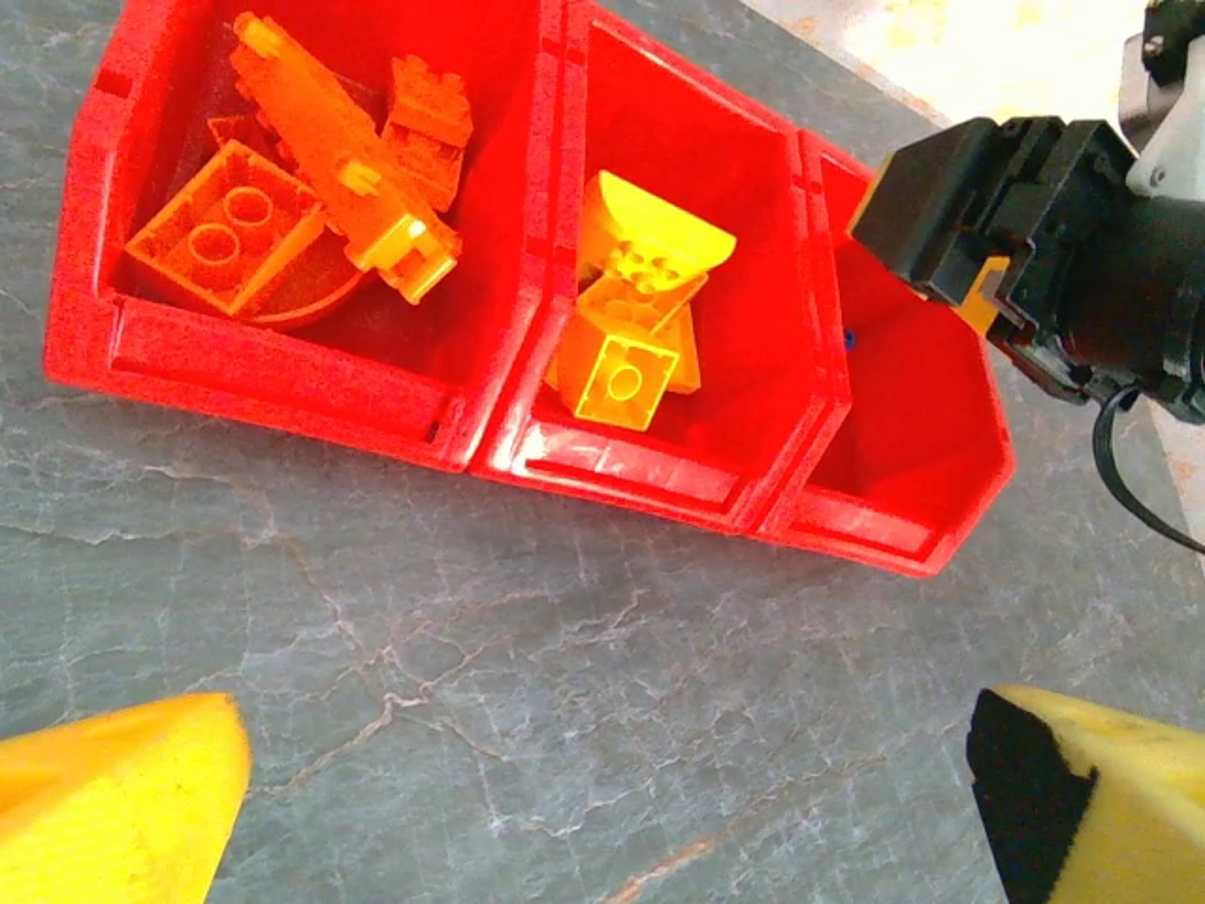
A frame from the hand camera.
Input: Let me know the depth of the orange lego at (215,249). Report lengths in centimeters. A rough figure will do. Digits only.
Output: 21
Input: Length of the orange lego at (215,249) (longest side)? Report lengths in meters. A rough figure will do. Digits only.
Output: 0.05
